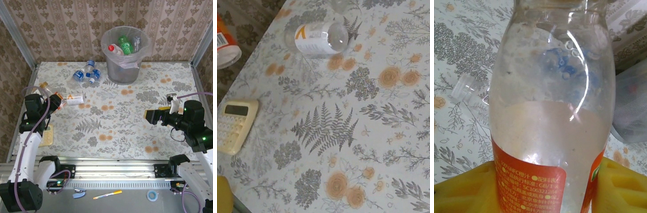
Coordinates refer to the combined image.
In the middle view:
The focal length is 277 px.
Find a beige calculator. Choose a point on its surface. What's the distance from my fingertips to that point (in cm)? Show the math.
Where the fingertips would meet: pixel (369, 187), depth ≈ 9.3 cm
Beige calculator: pixel (232, 124), depth ≈ 62.3 cm
Ahead = object depth − fingertip depth = 62.3 − 9.3 = 53.0 cm
Right of the fingertips ≈ -30.2 cm
Down from the fingertips ≈ 6.0 cm
Distance = √(ahead² + right² + down²) = √(53.0² + (-30.2)² + 6.0²) = 61.3 cm
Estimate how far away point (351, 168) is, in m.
0.424
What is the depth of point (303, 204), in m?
0.438
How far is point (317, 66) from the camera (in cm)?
59.8
